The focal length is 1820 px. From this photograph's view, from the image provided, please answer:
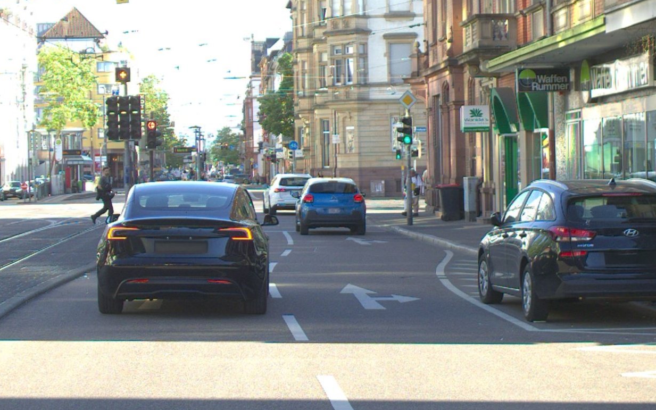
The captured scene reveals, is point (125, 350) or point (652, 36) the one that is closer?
point (125, 350)

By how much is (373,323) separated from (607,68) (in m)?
17.3

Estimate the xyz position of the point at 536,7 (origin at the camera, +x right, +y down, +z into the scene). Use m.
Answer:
(5.12, -4.84, 44.96)

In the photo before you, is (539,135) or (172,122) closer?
(539,135)

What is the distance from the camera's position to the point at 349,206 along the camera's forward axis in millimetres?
46291

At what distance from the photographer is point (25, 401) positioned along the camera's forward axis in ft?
40.6

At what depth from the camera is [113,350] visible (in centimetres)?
1592

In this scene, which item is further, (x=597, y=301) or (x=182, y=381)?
(x=597, y=301)

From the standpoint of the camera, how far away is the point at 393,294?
935 inches

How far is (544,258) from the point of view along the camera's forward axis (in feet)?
60.5

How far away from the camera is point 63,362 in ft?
48.9

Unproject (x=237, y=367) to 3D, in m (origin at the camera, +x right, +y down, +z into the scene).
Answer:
(-0.73, 1.30, 14.68)

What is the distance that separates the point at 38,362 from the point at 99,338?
2200 millimetres

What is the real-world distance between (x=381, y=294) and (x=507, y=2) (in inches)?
1109

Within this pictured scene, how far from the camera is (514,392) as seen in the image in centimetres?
1329

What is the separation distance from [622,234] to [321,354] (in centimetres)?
402

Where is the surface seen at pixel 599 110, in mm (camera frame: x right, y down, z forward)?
(5462, -1888, 36776)

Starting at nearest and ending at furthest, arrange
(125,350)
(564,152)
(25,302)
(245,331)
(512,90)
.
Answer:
1. (125,350)
2. (245,331)
3. (25,302)
4. (564,152)
5. (512,90)

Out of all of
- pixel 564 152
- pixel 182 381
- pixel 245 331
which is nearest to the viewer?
pixel 182 381

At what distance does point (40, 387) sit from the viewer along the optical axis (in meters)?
13.2

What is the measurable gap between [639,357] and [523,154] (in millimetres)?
32159

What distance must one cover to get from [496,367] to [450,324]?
13.1ft

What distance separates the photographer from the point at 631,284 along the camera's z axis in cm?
1825
